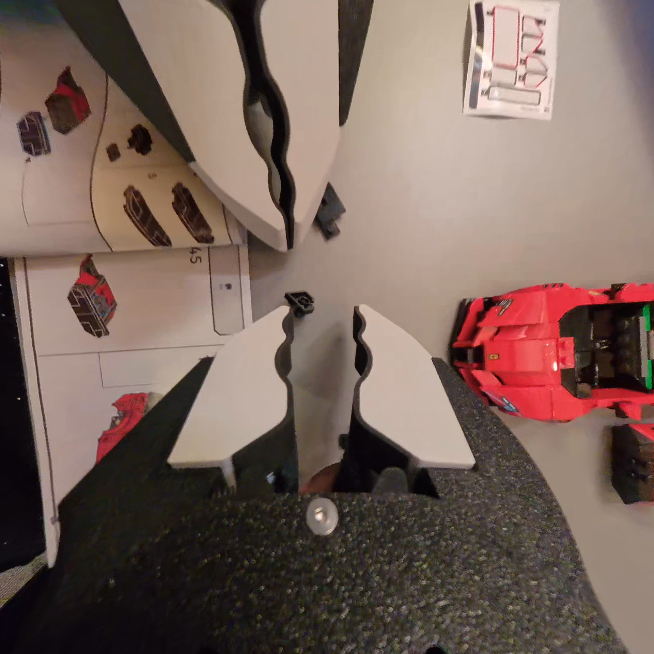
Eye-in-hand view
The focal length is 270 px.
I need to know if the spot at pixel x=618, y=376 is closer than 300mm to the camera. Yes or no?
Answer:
yes
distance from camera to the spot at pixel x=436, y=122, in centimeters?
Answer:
Maybe 15.9cm.
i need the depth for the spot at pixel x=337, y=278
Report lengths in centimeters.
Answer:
I'd estimate 16.0cm.
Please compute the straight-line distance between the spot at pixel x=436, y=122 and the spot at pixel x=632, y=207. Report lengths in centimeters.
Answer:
Roughly 12.8cm.
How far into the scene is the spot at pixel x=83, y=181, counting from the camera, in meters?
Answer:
0.131m or so.
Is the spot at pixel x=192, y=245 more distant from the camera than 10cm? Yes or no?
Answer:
yes
